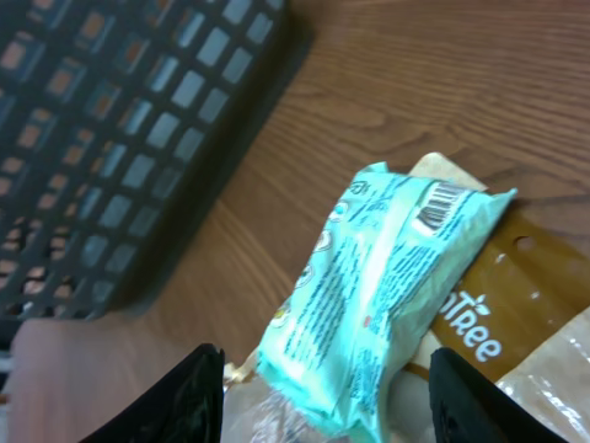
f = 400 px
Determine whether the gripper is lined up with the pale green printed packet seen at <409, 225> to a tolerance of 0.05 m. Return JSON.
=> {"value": true}
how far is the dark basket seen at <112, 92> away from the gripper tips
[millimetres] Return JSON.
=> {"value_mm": 258}
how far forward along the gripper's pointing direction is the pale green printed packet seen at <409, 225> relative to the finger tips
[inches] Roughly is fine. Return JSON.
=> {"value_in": 3}
